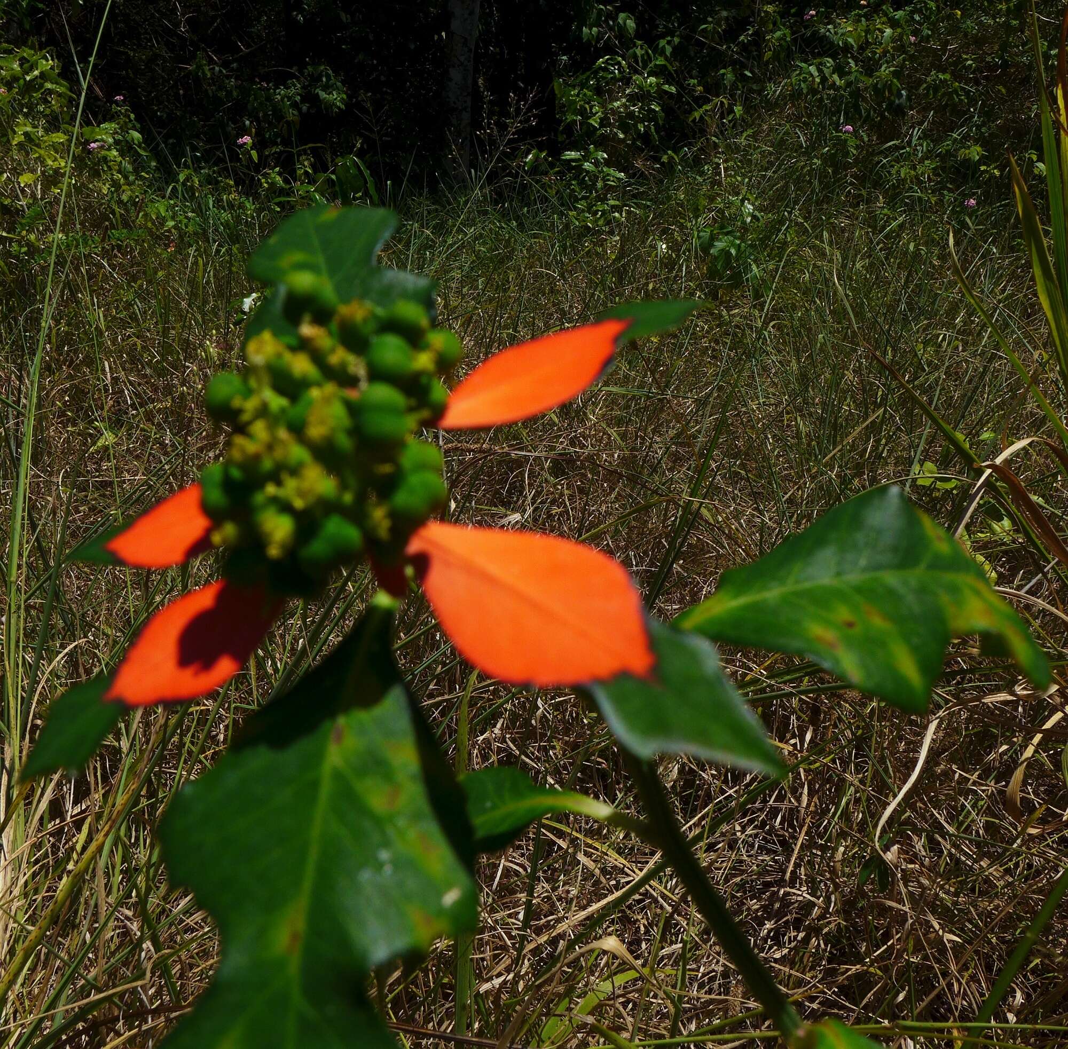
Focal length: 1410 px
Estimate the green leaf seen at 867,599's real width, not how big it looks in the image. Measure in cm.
approx. 2.0 cm
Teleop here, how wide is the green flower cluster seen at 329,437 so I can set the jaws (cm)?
approx. 2.4 cm
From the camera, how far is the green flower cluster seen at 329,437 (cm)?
approx. 13.1 cm
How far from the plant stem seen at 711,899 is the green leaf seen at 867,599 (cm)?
approx. 3.5 cm
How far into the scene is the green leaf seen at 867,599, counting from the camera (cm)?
approx. 14.6 cm
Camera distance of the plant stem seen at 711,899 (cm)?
approx. 14.2 cm
